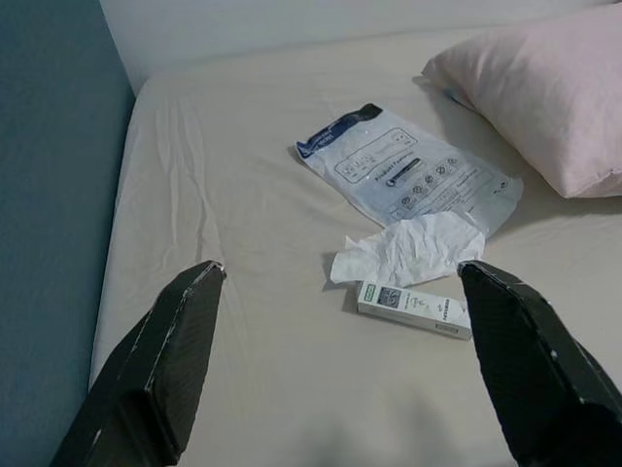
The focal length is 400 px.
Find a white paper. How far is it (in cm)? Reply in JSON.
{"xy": [422, 248], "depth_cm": 51.5}
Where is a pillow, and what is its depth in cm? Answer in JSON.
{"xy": [545, 80], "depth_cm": 50.2}
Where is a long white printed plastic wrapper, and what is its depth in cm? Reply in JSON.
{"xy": [392, 169], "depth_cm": 62.0}
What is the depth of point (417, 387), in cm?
41.9
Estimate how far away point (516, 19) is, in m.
0.941
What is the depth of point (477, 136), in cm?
64.3
